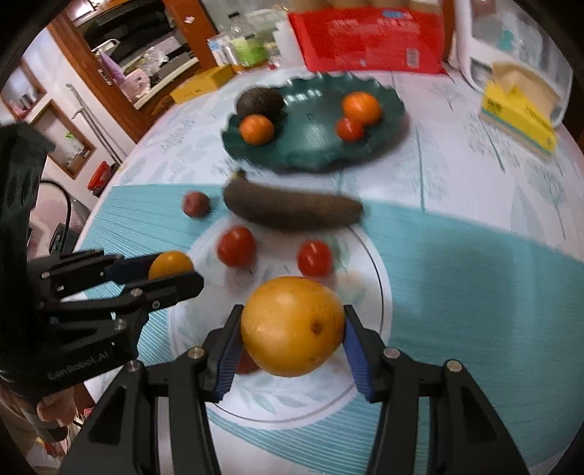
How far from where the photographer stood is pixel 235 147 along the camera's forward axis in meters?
0.24

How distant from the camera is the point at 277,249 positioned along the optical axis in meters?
0.19

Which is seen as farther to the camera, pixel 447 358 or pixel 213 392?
pixel 447 358

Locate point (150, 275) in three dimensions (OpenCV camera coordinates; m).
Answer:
(-0.094, 0.016, 0.125)

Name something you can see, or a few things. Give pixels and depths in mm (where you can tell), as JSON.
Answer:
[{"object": "small dark red fruit", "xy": [196, 204], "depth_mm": 216}, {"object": "dark overripe banana", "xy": [292, 212], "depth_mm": 171}, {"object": "avocado", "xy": [260, 102], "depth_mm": 235}, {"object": "yellow tissue box", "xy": [518, 113]}, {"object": "red carton", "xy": [369, 40]}, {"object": "dark green dish", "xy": [314, 146], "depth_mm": 230}]

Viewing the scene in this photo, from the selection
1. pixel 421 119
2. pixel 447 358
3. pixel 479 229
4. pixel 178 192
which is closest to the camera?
pixel 447 358

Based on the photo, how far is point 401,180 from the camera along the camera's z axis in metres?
0.19

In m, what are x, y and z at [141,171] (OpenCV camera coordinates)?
(-0.313, -0.165, 0.361)

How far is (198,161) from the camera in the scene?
295 millimetres

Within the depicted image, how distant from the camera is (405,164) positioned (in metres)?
0.20

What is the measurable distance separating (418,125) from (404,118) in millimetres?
22

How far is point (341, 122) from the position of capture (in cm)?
20.7

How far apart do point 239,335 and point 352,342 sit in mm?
50

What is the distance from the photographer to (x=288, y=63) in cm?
39.7

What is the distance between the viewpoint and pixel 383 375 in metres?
0.07

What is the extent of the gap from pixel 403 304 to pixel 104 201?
599mm

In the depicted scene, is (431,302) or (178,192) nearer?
(431,302)

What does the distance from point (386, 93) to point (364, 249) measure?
230mm
